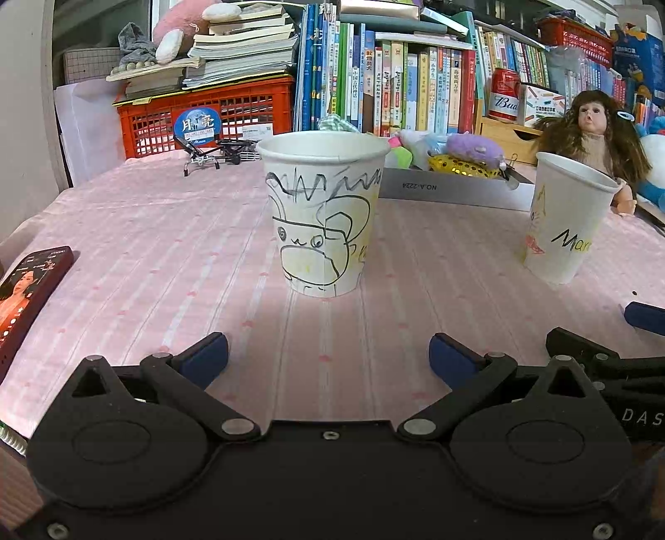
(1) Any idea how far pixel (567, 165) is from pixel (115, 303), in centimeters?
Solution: 36.8 cm
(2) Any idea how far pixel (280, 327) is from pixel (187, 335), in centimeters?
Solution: 5.3 cm
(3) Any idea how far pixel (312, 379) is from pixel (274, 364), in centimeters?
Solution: 2.0 cm
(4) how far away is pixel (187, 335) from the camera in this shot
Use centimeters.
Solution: 15.7 cm
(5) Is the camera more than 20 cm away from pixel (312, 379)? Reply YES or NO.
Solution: NO
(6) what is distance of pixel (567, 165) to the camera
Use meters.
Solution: 0.199 m
